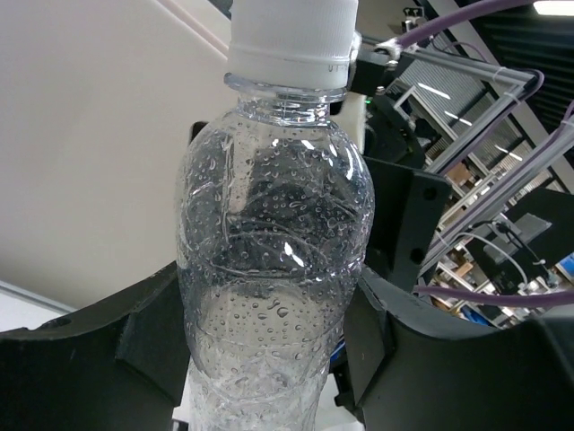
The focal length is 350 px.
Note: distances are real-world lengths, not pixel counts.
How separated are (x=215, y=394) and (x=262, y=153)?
79 millimetres

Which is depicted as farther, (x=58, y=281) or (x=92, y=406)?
(x=58, y=281)

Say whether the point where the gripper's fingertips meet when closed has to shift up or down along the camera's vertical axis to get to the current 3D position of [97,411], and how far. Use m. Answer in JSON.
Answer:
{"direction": "down", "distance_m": 0.020}

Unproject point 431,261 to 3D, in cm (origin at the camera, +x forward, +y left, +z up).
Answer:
(73.5, -30.0, -8.6)

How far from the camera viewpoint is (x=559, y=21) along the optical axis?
3.101m

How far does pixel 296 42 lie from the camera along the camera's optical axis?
0.073 m

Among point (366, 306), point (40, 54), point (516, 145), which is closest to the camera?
point (366, 306)

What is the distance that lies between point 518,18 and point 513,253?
3961mm

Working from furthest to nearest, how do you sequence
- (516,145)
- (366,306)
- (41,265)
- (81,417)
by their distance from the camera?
(516,145) → (41,265) → (366,306) → (81,417)

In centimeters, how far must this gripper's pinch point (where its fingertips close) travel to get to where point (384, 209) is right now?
7.2

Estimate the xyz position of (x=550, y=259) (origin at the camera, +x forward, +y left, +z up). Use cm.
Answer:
(59.2, -44.6, -6.7)

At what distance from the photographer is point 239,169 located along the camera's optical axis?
0.079 m

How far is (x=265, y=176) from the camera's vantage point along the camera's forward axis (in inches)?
3.09

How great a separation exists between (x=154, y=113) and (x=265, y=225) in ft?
1.808

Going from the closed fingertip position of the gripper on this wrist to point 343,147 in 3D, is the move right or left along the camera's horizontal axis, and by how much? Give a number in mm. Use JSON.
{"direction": "right", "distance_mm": 19}

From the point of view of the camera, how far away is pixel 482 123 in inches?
33.52

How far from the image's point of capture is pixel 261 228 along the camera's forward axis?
8.0 centimetres

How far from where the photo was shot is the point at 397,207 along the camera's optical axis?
184mm

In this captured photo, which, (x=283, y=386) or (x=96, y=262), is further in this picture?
(x=96, y=262)

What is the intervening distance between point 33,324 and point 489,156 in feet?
17.336

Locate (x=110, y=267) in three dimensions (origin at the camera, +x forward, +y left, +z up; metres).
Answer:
(0.688, 0.352, -0.092)

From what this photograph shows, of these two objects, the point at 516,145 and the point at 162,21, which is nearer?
the point at 162,21

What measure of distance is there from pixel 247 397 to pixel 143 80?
544 mm

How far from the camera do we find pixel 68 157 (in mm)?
563

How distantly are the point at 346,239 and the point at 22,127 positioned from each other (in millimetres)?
622

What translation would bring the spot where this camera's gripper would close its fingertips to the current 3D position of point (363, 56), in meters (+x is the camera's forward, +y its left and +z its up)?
(0.025, -0.043, 0.099)

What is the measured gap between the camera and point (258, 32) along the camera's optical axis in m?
0.074
